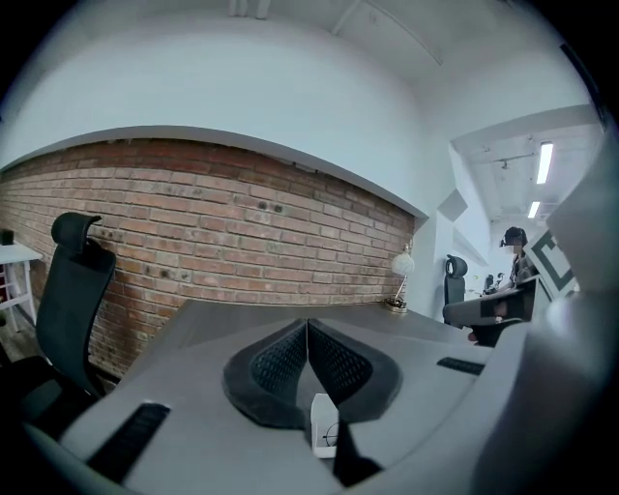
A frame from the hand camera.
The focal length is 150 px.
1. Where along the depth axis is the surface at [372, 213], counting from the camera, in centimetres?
84.5
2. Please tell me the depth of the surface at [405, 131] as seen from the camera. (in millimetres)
784
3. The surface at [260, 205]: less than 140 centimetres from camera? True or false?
true
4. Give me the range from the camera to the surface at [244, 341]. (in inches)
14.0
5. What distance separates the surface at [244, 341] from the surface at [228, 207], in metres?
0.504
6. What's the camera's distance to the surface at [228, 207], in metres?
0.557
